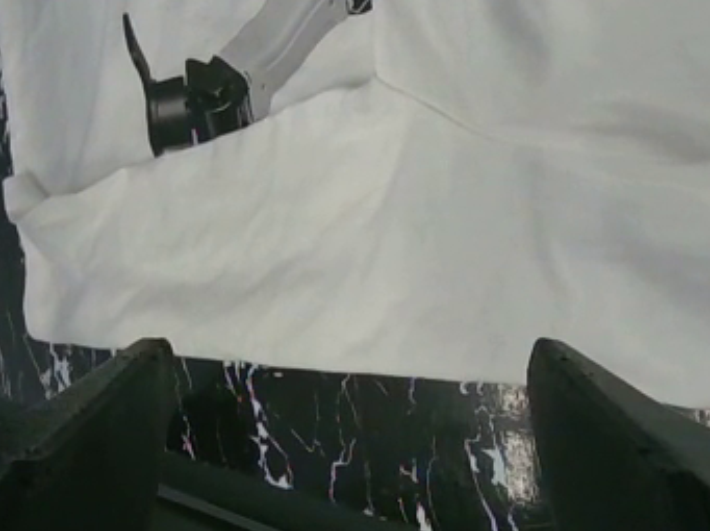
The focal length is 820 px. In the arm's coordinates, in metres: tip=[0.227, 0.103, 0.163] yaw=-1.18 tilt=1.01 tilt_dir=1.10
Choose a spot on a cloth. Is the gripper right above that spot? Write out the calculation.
Cloth: pixel (667, 109)
Spot straight below the gripper: (702, 244)
Error right in the image: about -0.013 m
Error up in the image: about 0.041 m
Image right, in the arm's axes = (cos(yaw), sin(yaw)) = (cos(-1.18), sin(-1.18)) = (0.381, -0.925)
Image up, in the arm's axes = (-sin(yaw), cos(yaw)) = (0.925, 0.381)
Move = error right * image right + error up * image up = -0.013 * (0.381, -0.925) + 0.041 * (0.925, 0.381) = (0.033, 0.028) m
Target = tip + move = (0.227, 0.103) + (0.033, 0.028) = (0.260, 0.131) m
Distance to move = sqrt(0.033^2 + 0.028^2) = 0.043 m
Lined up (within 0.02 m)? 0.043 >= 0.02, so no
